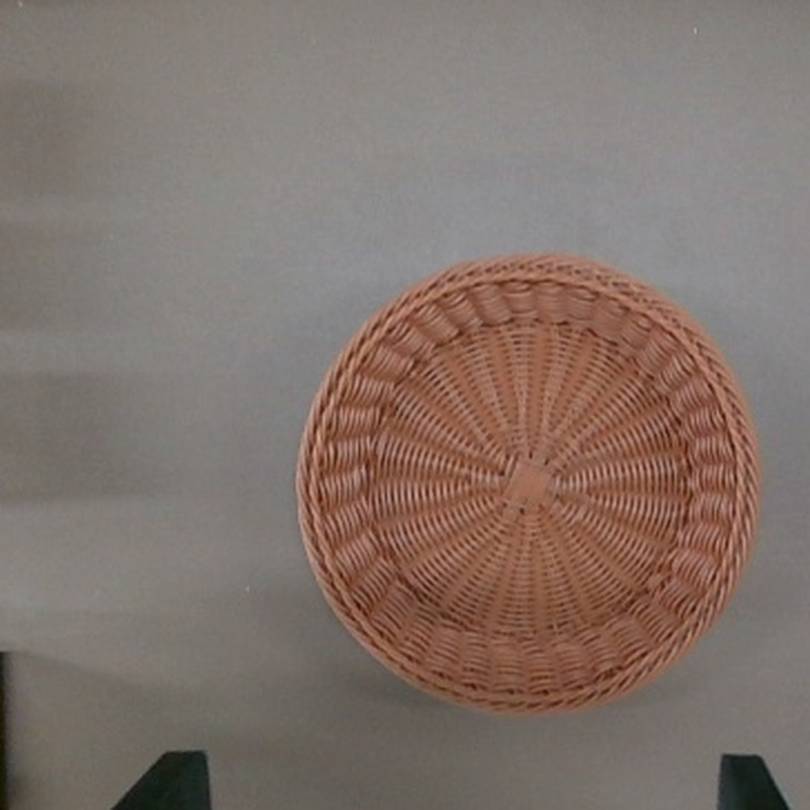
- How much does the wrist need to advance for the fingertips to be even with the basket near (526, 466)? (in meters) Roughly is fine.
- I'd say 0.43 m.
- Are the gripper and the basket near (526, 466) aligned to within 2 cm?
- yes
